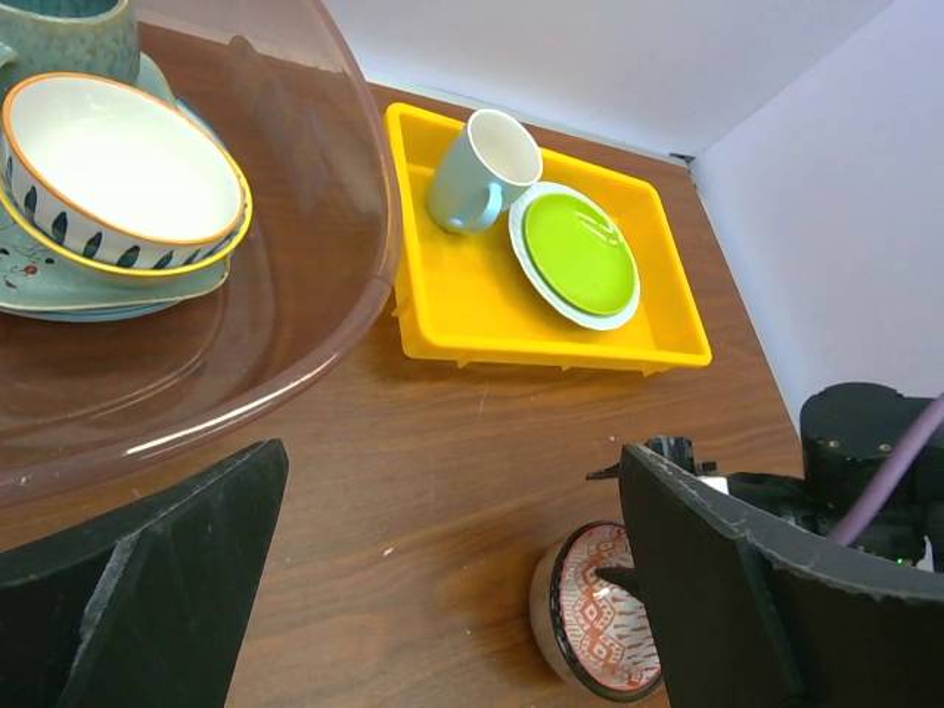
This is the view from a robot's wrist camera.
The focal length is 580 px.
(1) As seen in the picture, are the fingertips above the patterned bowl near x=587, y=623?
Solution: yes
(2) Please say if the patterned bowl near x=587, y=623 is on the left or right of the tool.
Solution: right
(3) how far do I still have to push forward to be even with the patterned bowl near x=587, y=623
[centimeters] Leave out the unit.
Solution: 5.2
